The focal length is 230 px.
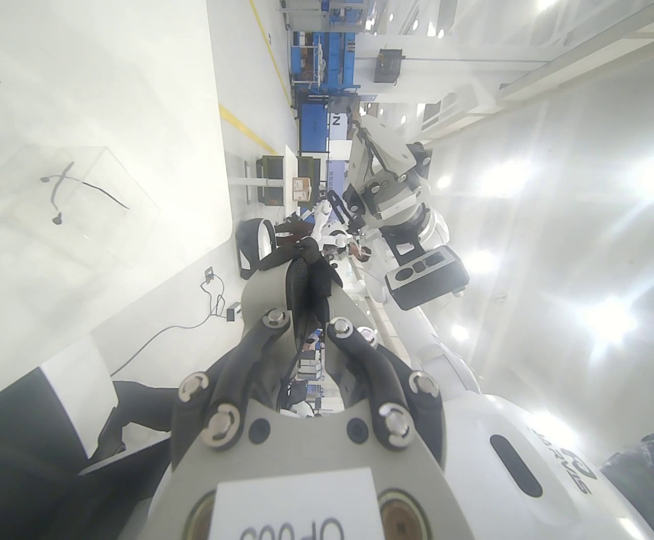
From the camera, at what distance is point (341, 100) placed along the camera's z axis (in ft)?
17.010

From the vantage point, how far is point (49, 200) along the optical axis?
217mm

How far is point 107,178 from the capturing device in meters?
0.273

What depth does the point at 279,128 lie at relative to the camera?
3985 millimetres

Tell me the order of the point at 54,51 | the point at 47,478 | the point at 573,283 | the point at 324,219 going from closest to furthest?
the point at 54,51 → the point at 47,478 → the point at 324,219 → the point at 573,283

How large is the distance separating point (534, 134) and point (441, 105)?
1.911 m

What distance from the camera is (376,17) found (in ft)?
14.226

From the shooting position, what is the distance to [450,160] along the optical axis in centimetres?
532.8

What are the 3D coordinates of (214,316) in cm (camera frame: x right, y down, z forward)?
(-83.5, 39.9, 189.6)

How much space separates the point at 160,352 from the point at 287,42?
563.9cm

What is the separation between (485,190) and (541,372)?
11.076 feet

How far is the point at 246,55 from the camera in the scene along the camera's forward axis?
2415mm

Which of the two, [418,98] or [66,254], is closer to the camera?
[66,254]

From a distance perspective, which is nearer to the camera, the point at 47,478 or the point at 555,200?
the point at 47,478

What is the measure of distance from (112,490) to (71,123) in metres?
0.666

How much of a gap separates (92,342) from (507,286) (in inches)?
216.18

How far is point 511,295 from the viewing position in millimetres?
4148

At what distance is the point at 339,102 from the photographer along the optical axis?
5.204 m

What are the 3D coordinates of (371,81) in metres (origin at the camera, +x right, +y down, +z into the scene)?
(1.164, -3.834, 4.683)

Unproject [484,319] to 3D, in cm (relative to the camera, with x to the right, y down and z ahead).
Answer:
(333.6, 101.0, 446.9)

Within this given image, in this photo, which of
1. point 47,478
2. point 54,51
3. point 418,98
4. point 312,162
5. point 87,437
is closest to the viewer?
point 54,51

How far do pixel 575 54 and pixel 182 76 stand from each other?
18.534ft

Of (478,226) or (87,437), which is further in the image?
(478,226)
